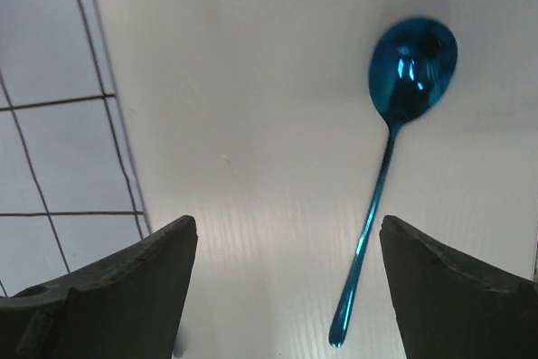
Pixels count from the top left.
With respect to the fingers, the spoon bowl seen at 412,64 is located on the right.
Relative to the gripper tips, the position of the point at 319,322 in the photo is lower.
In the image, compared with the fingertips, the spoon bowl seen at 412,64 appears higher.
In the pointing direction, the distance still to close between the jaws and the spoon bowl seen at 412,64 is 2.4 inches.
